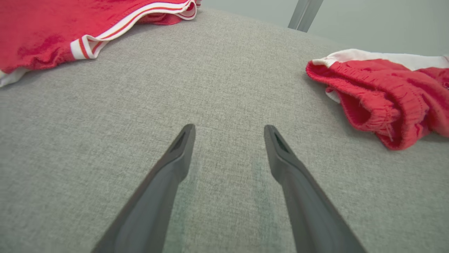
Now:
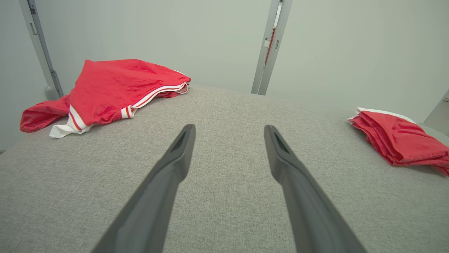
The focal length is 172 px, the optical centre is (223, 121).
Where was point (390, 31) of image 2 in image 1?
out of view
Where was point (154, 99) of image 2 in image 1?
[138, 27]
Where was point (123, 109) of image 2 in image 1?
[76, 43]
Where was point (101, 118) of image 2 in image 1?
[34, 59]
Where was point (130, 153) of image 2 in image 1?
[74, 133]
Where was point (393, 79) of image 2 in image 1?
out of view
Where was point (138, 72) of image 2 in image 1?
out of view
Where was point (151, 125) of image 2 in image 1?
[124, 75]
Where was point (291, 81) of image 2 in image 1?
[348, 17]
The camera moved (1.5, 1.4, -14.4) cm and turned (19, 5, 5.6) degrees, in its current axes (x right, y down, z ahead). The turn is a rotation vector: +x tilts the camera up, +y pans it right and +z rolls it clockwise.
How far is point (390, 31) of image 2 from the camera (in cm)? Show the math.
In image 1: out of view, so can't triangulate
Depth ≈ 69.5 cm
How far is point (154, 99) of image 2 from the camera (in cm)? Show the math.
In image 1: (138, 27)
Lens distortion: small
With the camera's turn undone = (138, 27) rotated by (-19, -5, -5.6) degrees = (123, 98)
Parallax in x = 123 − 154 = -31 px
Pixels from centre = 123 − 223 = -100 px
Depth = (focal length × move right − pixels from centre × move ahead) ÷ parallax = (172 × 1.5 − (-100) × (-14.4)) ÷ (-31) = (258 − 1440) ÷ (-31) = -1182 ÷ (-31) = 38.1 cm
